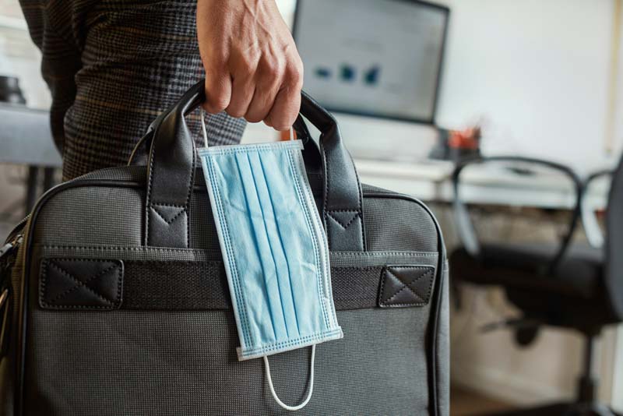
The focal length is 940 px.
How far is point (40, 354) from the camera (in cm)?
71.1
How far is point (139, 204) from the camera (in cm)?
74.4
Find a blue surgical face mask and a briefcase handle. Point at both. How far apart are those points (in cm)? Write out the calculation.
Blue surgical face mask: at (271, 250), depth: about 78.6 cm
Briefcase handle: at (184, 161), depth: about 75.1 cm
Offset in the image plane: about 9.9 cm
Depth offset = 78.6 - 75.1 = 3.5 cm
Distance = sqrt(offset in the image plane^2 + depth offset^2) = sqrt(9.9^2 + 3.5^2) = 10.5 cm
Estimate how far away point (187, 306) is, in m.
0.746
